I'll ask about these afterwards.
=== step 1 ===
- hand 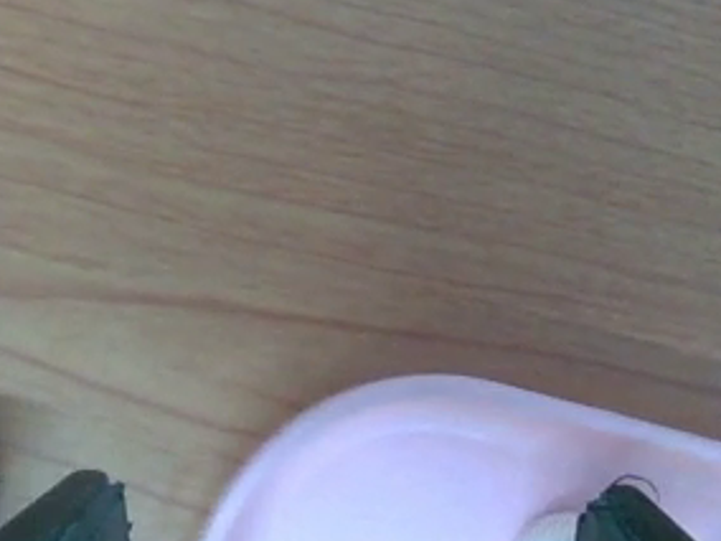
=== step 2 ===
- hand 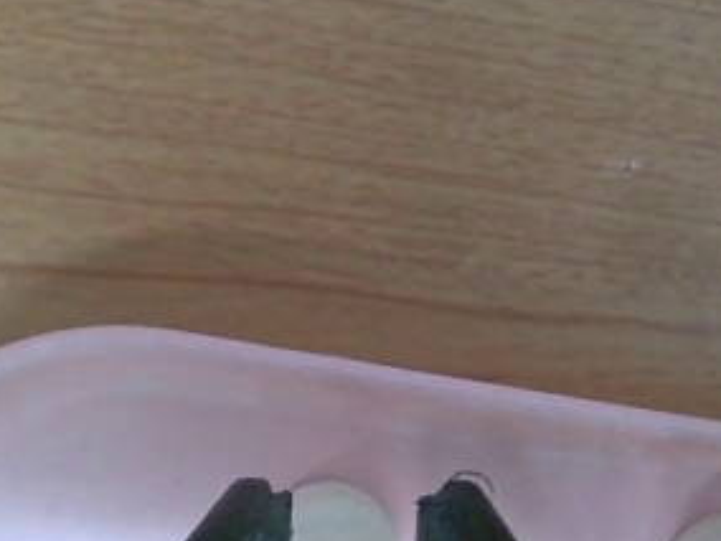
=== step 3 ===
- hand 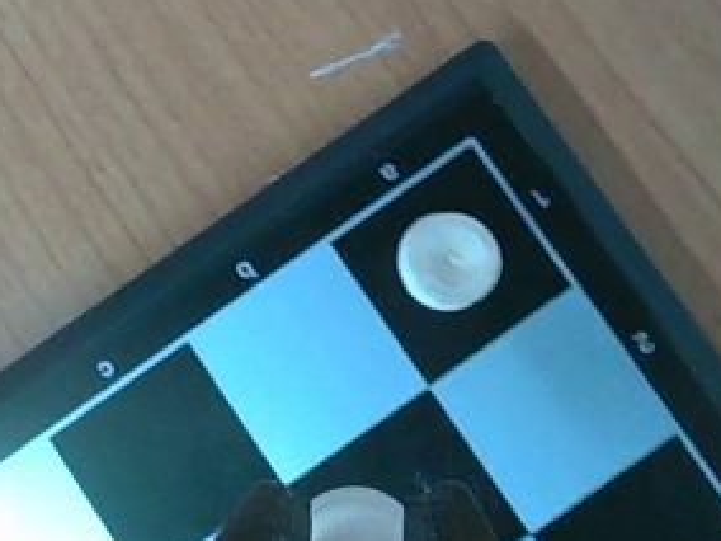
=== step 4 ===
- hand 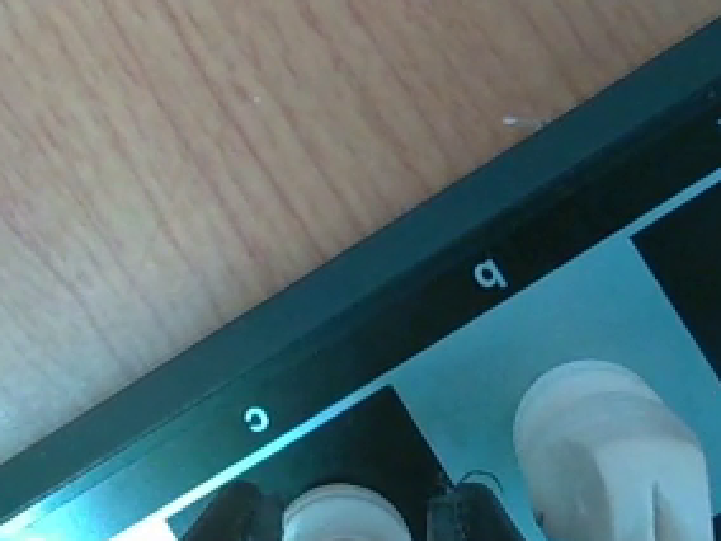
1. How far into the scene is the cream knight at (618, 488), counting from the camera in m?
0.078
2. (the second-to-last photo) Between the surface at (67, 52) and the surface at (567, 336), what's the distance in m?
0.115
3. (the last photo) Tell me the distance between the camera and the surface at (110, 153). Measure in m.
0.133
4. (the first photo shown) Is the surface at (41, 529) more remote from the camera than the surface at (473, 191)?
no
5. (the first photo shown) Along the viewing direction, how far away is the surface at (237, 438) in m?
0.154
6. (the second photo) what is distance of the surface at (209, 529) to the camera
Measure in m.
0.082
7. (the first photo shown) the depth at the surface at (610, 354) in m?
0.161
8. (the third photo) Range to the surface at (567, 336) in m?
0.180
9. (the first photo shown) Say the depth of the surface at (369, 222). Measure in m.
0.156
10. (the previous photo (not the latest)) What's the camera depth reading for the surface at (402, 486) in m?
0.182
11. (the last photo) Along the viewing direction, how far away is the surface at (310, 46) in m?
0.129
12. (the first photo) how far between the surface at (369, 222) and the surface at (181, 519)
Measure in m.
0.053
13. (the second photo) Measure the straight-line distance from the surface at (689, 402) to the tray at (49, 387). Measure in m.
0.080
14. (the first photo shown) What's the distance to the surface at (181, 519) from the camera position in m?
0.154
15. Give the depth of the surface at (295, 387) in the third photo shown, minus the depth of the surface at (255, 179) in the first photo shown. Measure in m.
0.030
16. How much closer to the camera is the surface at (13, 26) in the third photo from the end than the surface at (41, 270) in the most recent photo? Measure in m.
0.021
